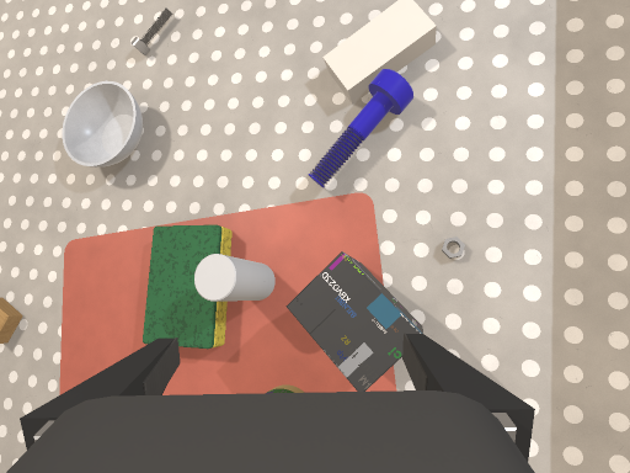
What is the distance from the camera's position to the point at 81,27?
1.573 ft

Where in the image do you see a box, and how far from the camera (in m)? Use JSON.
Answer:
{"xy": [354, 320], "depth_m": 0.241}

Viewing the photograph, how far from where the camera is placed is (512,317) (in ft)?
0.980

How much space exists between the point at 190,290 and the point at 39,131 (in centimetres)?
31.6

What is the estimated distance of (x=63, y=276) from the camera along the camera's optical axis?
0.425 meters

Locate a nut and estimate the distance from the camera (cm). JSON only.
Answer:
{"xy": [453, 240], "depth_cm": 31.2}

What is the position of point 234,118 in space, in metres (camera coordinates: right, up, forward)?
(-0.085, 0.124, 0.397)

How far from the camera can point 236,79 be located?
40.4cm

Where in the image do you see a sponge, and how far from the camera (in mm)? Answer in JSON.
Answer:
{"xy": [177, 287], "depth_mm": 353}

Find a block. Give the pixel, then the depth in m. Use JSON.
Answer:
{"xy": [380, 47], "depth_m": 0.338}

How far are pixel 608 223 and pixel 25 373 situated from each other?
1.923 ft

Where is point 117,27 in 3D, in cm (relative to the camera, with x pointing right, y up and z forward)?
(-24.3, 25.6, 46.3)

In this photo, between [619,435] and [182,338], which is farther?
[182,338]

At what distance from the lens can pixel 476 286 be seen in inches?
12.18

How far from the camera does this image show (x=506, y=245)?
1.011ft

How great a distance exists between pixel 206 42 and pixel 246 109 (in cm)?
10.2

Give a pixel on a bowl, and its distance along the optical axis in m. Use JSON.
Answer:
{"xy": [102, 125], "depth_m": 0.436}

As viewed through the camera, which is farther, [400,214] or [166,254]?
[166,254]

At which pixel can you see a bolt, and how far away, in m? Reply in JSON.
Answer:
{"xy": [384, 100], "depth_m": 0.326}

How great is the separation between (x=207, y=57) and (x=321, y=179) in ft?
0.695

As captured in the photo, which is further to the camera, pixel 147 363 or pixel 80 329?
pixel 80 329

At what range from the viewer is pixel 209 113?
1.333ft

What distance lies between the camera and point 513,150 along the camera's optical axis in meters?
0.318
